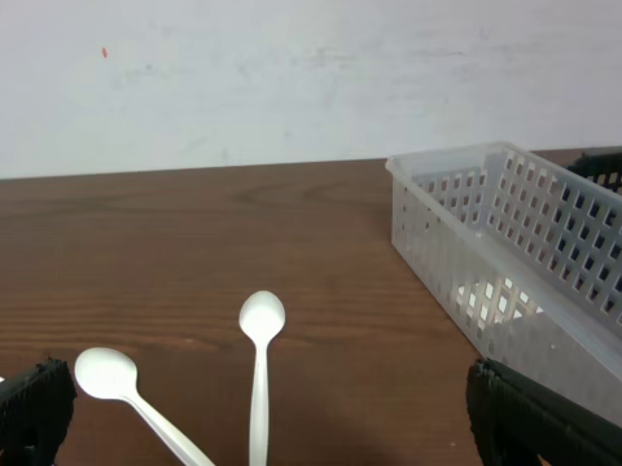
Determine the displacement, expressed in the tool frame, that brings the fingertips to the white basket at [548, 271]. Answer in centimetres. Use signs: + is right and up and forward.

23.8, -10.9, 23.0

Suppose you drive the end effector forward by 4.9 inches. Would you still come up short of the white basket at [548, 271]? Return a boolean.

True

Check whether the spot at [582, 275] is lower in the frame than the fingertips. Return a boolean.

False

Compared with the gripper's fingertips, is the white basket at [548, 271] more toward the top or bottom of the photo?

Top

